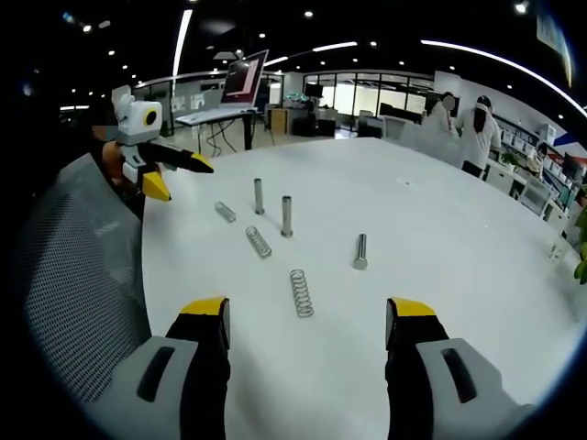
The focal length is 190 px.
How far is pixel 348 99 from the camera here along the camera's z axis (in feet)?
15.84

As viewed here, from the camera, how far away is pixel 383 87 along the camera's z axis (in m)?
4.12

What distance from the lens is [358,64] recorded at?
13.776 ft

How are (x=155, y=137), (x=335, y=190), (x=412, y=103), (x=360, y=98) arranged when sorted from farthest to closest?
(x=360, y=98), (x=412, y=103), (x=335, y=190), (x=155, y=137)

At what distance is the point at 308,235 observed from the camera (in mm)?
275

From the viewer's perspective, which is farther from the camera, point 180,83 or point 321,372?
point 180,83

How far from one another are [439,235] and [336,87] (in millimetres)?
6140

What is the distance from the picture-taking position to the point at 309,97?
14.882 ft

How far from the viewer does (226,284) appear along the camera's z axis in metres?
0.19

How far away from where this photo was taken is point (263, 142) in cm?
368.0

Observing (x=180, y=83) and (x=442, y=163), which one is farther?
(x=180, y=83)

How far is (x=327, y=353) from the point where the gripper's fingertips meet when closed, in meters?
0.06

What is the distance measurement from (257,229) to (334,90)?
6.17 meters

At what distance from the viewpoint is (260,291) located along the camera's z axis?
19.0 cm

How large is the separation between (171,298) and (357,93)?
6034 mm

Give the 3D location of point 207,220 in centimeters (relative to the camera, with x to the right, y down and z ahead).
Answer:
(-15.3, 0.5, 29.3)

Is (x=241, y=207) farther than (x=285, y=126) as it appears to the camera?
No

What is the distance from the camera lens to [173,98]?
3931 millimetres

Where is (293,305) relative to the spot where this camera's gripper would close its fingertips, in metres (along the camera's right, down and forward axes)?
(-0.011, 0.026, 0.053)

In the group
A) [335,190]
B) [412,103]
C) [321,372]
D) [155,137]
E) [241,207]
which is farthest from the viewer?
[412,103]

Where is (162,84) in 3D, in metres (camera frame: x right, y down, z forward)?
(-4.091, -3.927, 3.617)

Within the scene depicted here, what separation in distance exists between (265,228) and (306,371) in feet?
0.67

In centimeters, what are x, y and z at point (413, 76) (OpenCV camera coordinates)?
(284.5, -357.9, 334.5)

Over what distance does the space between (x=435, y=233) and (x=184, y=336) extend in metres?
0.37

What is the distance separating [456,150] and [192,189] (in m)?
1.23

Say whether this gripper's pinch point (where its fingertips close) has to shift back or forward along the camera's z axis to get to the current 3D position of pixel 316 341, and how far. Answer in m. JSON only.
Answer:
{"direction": "forward", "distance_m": 0.020}

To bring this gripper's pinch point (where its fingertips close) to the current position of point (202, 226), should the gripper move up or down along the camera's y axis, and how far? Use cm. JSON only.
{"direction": "up", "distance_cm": 4.7}
